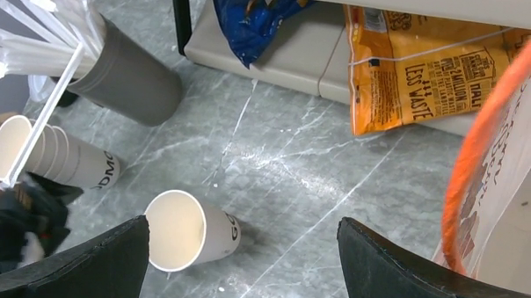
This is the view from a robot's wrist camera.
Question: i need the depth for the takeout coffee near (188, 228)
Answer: The depth is 412 millimetres.

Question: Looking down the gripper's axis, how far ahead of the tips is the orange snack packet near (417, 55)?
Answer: 248 millimetres ahead.

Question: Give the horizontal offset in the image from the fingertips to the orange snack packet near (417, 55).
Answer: It's 171 millimetres right.

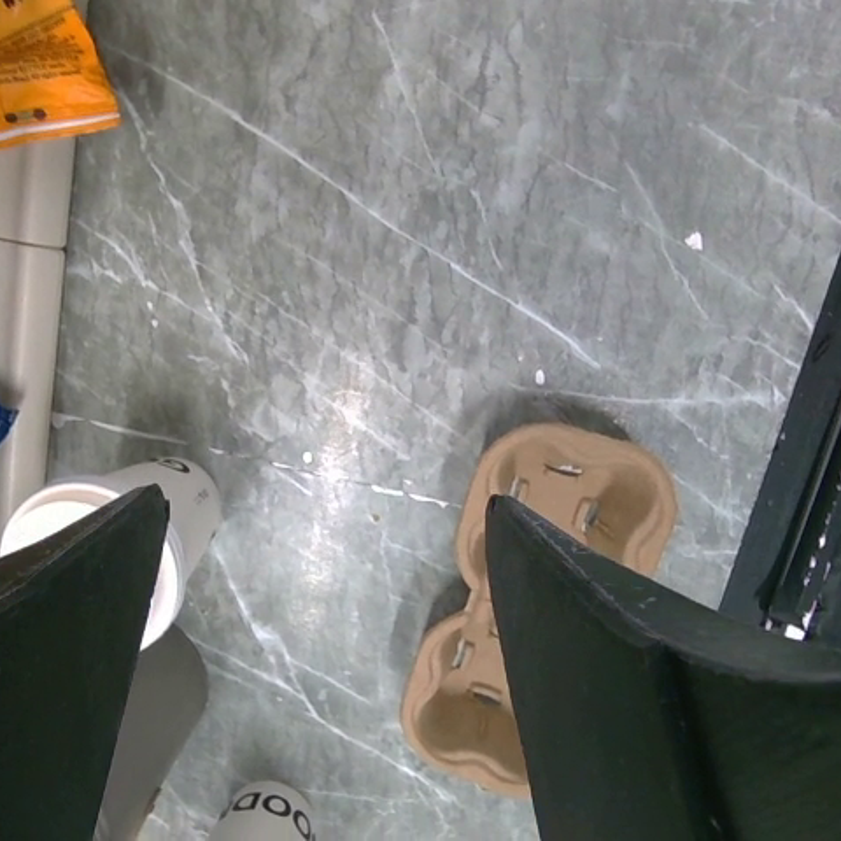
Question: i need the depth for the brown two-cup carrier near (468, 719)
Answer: The depth is 411 millimetres.

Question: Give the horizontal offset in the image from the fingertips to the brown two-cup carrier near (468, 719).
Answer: It's 77 millimetres right.

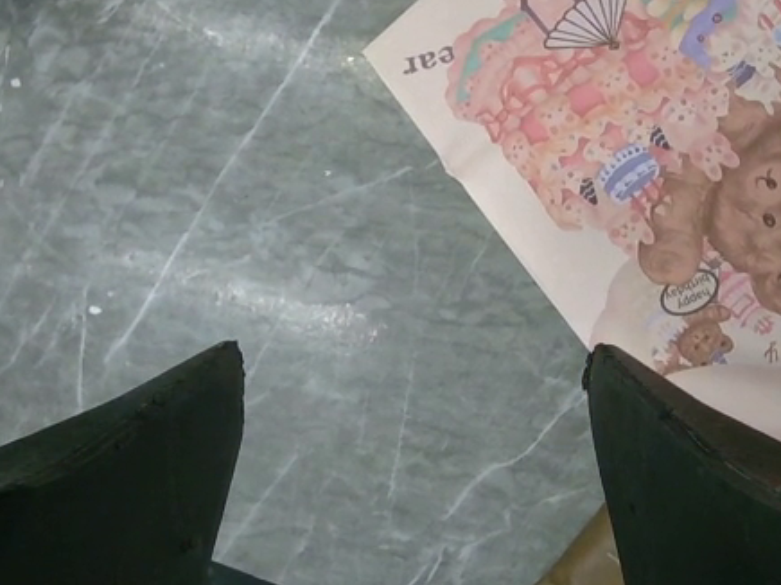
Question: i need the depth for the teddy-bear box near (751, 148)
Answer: The depth is 231 millimetres.

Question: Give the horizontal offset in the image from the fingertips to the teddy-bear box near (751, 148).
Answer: It's 107 millimetres right.

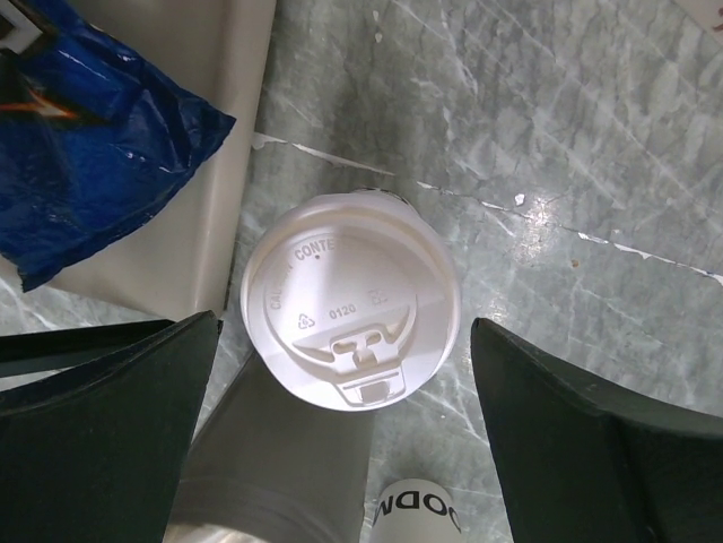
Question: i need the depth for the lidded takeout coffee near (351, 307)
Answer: The depth is 169 millimetres.

